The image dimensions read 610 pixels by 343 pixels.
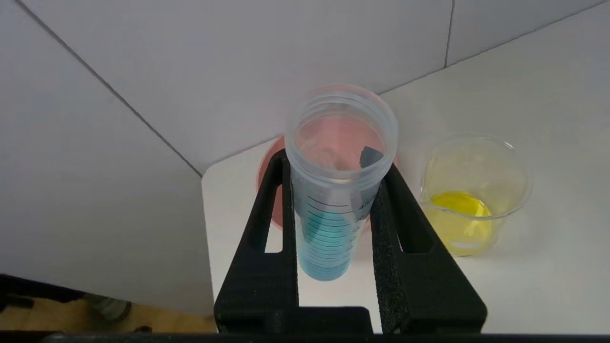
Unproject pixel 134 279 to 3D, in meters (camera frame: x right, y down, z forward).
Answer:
(-0.386, 0.255, 0.704)

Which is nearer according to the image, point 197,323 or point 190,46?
point 190,46

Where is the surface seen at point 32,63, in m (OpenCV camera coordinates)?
(-0.248, -0.098, 0.280)

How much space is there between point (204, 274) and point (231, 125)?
1.740 feet

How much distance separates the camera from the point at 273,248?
38.0cm

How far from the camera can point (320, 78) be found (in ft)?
1.320

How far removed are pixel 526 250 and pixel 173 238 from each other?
22.59 inches

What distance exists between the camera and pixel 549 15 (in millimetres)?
426

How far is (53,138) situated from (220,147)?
193 millimetres

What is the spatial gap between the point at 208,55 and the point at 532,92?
1.306 feet

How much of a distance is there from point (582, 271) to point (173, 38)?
0.448 m

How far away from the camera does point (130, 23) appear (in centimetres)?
28.2

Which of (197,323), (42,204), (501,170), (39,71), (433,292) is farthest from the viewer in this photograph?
(197,323)

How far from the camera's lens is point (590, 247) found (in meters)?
0.288

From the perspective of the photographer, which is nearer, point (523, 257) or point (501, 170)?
point (523, 257)

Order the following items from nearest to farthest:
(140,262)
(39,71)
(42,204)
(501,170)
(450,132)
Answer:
1. (39,71)
2. (501,170)
3. (450,132)
4. (42,204)
5. (140,262)

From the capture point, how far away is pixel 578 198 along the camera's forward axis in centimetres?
31.1

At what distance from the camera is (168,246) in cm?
62.7

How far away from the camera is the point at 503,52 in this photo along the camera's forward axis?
429mm

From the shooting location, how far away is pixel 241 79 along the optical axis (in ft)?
1.207

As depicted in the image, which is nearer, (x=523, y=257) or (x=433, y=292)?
(x=433, y=292)

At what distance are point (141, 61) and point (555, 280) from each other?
17.88 inches

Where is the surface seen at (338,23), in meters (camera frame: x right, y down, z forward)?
(0.041, -0.165, 0.347)
